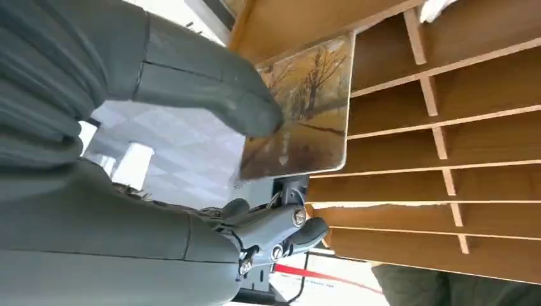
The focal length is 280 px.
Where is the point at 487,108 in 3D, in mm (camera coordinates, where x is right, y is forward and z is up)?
(88, 111, 19)

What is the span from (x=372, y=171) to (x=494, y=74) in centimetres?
7.0

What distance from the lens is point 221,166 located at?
2864 mm

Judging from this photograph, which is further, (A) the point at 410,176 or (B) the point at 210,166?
(B) the point at 210,166

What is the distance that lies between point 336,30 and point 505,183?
11.2cm

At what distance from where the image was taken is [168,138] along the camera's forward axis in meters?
2.448

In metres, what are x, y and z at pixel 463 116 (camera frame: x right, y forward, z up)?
(0.081, 0.115, 0.016)

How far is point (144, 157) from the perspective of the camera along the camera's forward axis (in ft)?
9.136

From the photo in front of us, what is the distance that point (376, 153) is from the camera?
159mm

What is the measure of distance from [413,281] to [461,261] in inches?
19.55

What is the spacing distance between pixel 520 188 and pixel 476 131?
0.112 ft

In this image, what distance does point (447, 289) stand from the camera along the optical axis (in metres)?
0.579

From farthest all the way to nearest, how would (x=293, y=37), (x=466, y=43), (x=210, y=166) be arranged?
(x=210, y=166), (x=293, y=37), (x=466, y=43)

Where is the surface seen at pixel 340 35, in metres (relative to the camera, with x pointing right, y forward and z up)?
(0.030, 0.117, 0.051)

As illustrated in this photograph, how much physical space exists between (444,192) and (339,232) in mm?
96

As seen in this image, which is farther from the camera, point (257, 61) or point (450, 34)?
point (257, 61)

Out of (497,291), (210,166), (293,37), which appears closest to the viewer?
(293,37)

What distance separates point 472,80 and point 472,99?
0.038 feet

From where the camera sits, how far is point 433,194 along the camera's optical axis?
0.152 metres

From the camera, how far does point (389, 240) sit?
0.661 feet

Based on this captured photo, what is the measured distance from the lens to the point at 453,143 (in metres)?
0.135

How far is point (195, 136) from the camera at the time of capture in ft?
7.513

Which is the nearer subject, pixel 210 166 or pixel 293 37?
pixel 293 37
